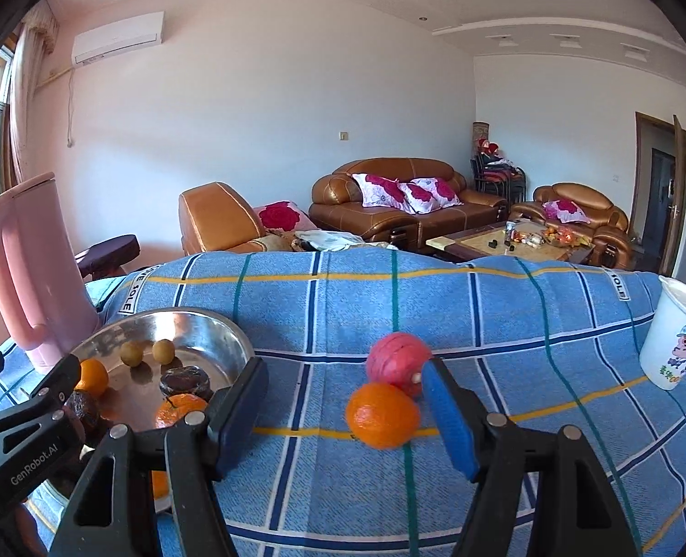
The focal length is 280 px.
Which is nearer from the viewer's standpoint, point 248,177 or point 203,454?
point 203,454

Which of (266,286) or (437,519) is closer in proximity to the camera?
(437,519)

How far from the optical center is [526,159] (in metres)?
3.113

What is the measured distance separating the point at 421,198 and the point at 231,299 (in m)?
2.374

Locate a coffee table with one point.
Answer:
[534, 253]

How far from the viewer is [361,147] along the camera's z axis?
2691 mm

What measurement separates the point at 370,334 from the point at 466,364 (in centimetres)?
9.1

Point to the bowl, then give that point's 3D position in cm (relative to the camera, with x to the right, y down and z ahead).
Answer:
(230, 340), at (-9.7, 5.3, 22.5)

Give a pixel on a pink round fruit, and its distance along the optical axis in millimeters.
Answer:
[397, 362], 180 millimeters

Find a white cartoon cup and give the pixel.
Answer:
(674,340)

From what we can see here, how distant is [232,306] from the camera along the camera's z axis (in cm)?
26.6

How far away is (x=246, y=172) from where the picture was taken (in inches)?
85.41

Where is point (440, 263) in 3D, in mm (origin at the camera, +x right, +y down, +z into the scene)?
(97, -15, 266)

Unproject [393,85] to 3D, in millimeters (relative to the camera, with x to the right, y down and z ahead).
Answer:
(570, -2212, 2629)

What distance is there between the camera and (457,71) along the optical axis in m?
3.061

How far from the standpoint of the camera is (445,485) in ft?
0.418

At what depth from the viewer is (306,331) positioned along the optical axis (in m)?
0.255

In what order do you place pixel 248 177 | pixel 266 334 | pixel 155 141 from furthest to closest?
pixel 248 177 > pixel 155 141 > pixel 266 334

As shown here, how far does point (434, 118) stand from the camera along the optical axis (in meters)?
3.098

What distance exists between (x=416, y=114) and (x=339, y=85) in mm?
1112

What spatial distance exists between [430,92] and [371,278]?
3.773 metres
